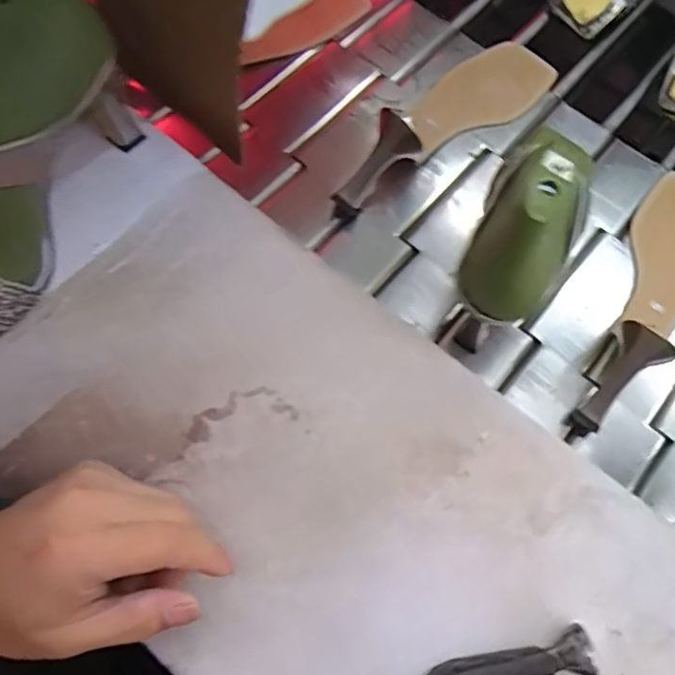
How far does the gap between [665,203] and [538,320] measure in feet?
0.54

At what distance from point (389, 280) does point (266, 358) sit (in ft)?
0.43

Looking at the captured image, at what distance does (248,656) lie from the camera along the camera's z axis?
33.9 centimetres

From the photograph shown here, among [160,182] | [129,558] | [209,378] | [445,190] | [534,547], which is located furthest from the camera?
[445,190]

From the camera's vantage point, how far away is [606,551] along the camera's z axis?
1.097ft

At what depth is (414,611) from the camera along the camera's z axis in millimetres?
340

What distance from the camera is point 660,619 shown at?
320 mm

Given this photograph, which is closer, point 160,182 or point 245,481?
point 245,481

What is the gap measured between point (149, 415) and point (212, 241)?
0.13 metres

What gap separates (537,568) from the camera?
337mm

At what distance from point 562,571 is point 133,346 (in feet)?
1.04

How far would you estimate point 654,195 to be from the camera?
0.47 meters

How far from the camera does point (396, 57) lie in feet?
1.76

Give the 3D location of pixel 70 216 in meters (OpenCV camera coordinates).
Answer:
(-0.183, -0.086, 0.426)

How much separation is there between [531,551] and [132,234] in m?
0.35

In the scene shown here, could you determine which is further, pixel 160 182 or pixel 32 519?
pixel 160 182

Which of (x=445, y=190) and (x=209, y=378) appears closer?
(x=209, y=378)

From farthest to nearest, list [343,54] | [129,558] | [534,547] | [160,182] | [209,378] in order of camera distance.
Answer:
[343,54]
[160,182]
[209,378]
[534,547]
[129,558]

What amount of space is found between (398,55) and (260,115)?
146 millimetres

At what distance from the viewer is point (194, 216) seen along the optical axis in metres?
0.43

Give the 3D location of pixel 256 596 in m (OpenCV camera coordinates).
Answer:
(-0.045, 0.155, 0.349)

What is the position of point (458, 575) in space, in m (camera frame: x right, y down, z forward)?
(0.077, 0.147, 0.342)

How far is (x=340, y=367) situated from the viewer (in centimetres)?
39.1
